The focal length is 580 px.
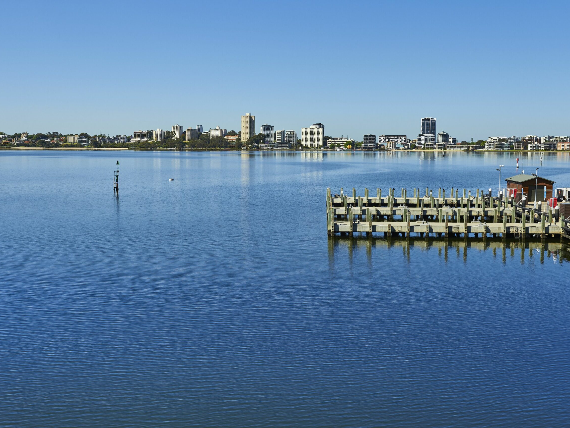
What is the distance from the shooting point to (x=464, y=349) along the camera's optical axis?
69.1 ft

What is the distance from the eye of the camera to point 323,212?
60379mm

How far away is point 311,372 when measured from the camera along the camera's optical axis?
19.3 m

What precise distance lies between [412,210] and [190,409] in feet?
125

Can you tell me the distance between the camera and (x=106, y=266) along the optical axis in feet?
112

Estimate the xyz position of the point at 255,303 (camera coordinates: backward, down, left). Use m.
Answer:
(-26.53, 4.11, 1.33)

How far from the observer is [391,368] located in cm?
1960

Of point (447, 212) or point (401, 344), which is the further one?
point (447, 212)

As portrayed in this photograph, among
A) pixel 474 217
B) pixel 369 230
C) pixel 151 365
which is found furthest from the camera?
pixel 474 217

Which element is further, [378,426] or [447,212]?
[447,212]

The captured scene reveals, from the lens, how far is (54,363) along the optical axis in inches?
794

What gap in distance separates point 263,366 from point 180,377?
2.81 metres

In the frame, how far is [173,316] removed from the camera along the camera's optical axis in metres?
24.8

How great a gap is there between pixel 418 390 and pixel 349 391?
2.19 metres

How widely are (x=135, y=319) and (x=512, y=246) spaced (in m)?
27.5

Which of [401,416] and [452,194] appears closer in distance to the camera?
[401,416]

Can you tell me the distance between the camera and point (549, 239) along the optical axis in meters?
41.8

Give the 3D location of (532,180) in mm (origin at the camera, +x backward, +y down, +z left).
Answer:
(-52259, -3064, -22539)

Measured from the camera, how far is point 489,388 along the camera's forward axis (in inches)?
713

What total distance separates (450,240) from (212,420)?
96.2 ft

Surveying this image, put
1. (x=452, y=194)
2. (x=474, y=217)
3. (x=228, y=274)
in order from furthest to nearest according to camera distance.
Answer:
1. (x=452, y=194)
2. (x=474, y=217)
3. (x=228, y=274)

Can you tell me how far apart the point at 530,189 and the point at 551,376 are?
123 ft

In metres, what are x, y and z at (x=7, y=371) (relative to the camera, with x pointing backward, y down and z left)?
(-19.58, 5.26, 9.32)
